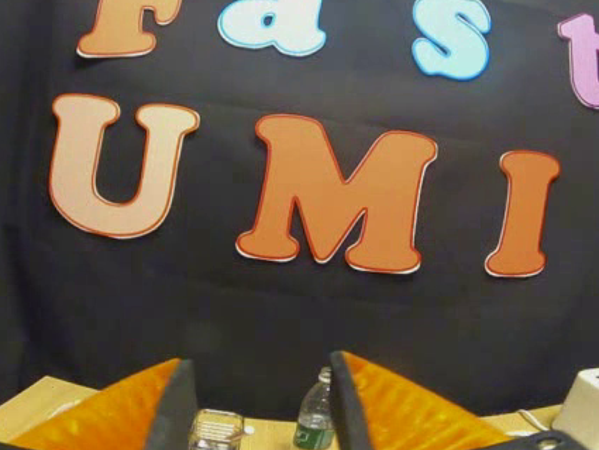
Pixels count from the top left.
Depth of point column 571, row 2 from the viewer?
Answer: About 834 mm
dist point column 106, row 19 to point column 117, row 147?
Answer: About 316 mm
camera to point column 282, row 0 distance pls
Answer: About 806 mm
